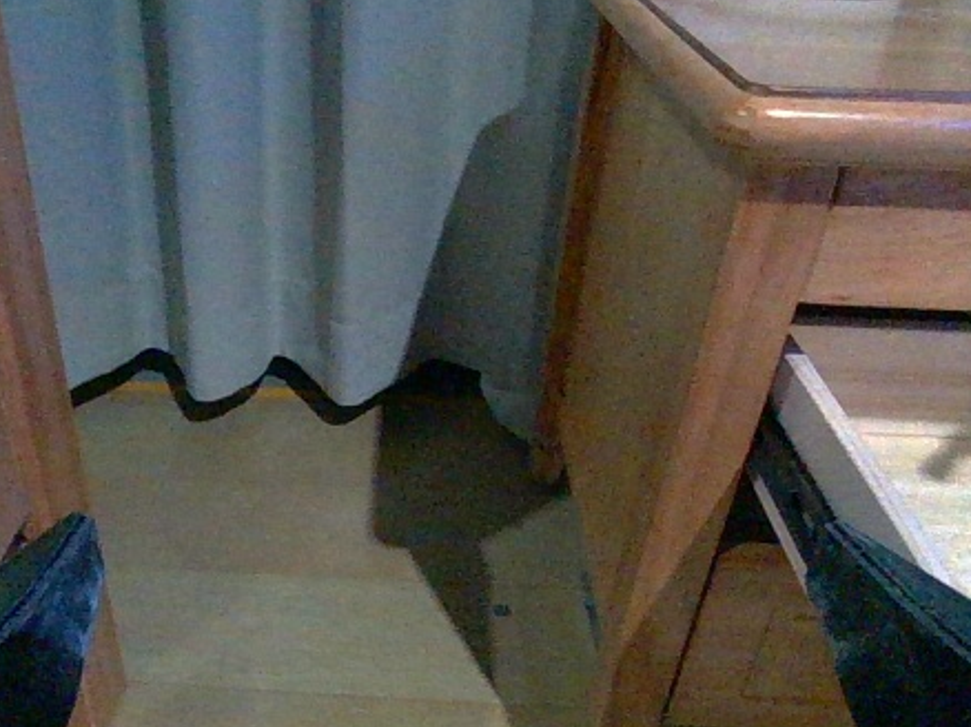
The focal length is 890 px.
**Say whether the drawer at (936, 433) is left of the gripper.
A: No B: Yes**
A

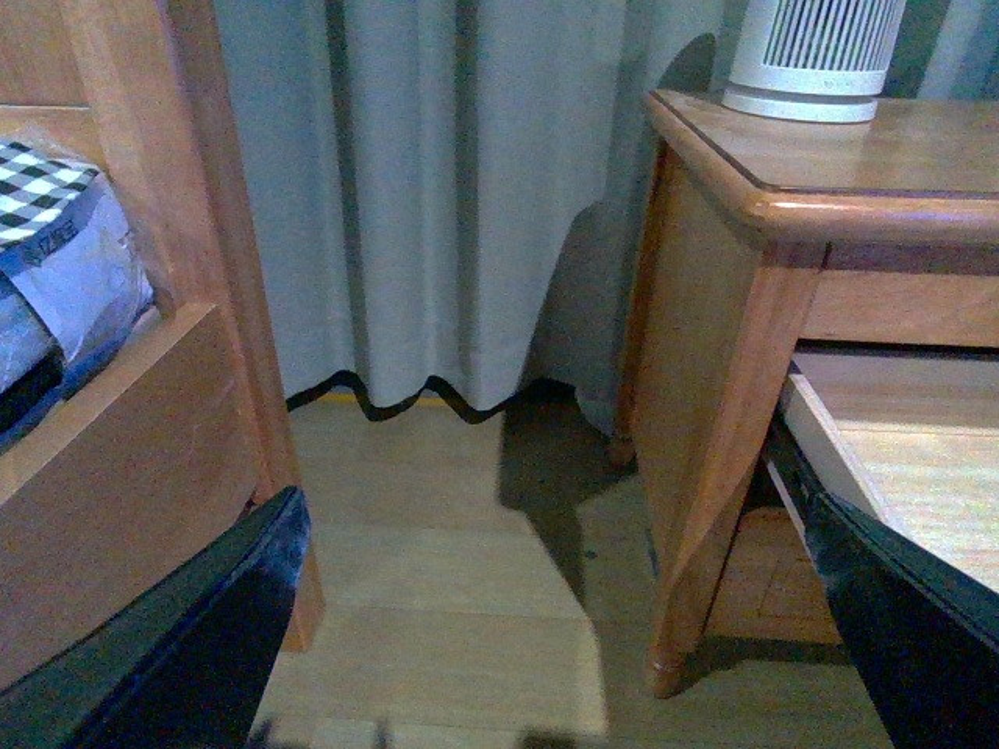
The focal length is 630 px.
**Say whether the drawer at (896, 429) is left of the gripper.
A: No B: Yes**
A

